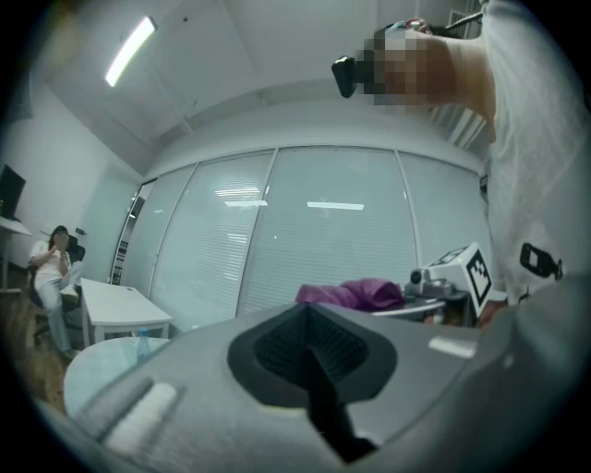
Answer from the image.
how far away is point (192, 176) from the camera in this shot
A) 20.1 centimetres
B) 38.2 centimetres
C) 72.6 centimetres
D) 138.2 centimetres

D

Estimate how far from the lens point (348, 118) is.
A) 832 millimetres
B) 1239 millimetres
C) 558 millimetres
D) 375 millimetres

B

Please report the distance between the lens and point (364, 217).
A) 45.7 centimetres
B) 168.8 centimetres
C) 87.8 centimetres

C

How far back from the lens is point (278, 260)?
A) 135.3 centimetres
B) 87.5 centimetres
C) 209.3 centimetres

B

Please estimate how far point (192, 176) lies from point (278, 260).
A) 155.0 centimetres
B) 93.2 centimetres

A

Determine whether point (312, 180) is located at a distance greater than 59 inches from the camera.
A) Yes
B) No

B

